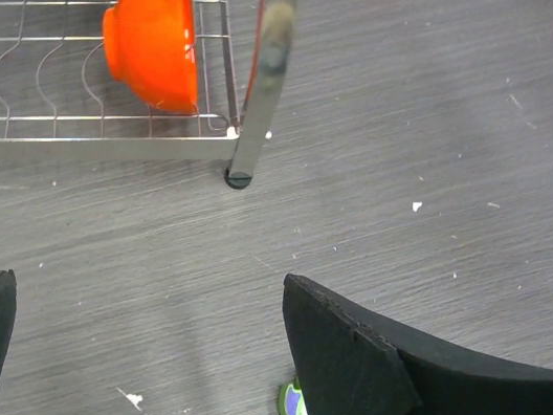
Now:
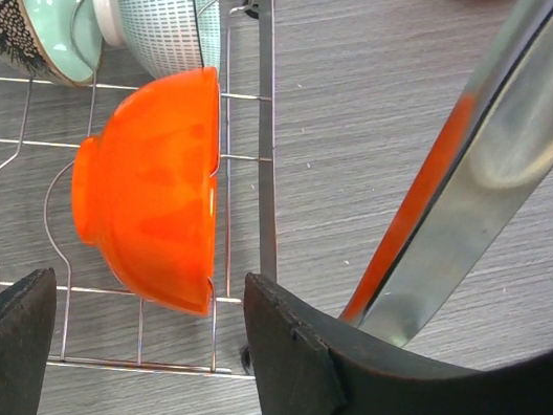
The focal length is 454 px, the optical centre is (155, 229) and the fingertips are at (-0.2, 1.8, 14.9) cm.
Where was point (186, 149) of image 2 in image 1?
out of view
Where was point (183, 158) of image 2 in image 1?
[165, 1]
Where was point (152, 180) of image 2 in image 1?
[148, 20]
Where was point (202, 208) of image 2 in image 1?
[180, 32]
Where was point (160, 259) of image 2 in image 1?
[157, 73]
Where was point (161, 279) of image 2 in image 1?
[159, 87]
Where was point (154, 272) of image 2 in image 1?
[155, 84]
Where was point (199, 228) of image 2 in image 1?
[180, 46]
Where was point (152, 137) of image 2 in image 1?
out of view
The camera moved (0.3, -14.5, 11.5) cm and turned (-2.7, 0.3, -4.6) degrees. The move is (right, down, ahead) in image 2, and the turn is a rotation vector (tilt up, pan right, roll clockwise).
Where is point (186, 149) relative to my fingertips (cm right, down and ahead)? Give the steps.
Match in image 1: out of view, so can't triangulate
Estimated depth ≈ 16.7 cm
Right of the camera = (x - centre x) · depth / focal length = (186 - 155) · 16.7 / 454 = 1.1 cm
Down from the camera = (y - centre y) · depth / focal length = (149 - 229) · 16.7 / 454 = -2.9 cm
From the fingertips = (right, down, depth) - fingertips = (1.1, -2.9, 16.7) - (-0.2, 1.8, 14.9) = (1.3, -4.7, 1.8) cm
Is that point where the fingertips would close? no
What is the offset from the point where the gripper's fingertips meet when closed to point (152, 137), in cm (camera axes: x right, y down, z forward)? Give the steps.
Match in image 1: out of view, so can't triangulate
Estimated depth ≈ 17.3 cm
Right of the camera = (x - centre x) · depth / focal length = (152 - 155) · 17.3 / 454 = -0.1 cm
Down from the camera = (y - centre y) · depth / focal length = (137 - 229) · 17.3 / 454 = -3.5 cm
From the fingertips = (right, down, depth) - fingertips = (-0.1, -3.5, 17.3) - (-0.2, 1.8, 14.9) = (0.1, -5.3, 2.4) cm
Is that point where the fingertips would close? no
